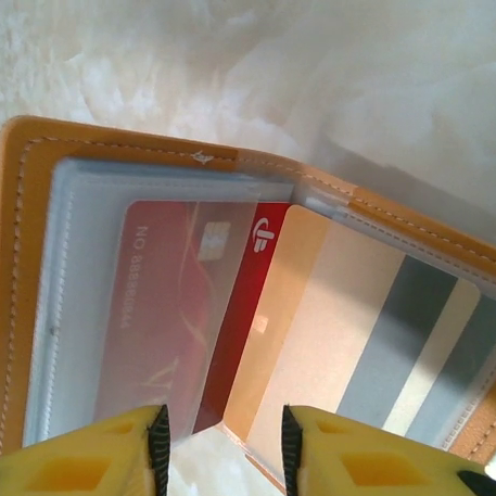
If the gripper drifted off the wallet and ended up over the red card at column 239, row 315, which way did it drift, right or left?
right
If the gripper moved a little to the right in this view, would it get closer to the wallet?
no
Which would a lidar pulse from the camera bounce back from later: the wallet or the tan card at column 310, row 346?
the tan card
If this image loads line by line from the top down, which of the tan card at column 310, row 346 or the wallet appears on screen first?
the wallet
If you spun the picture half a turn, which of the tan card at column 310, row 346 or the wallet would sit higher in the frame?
the tan card
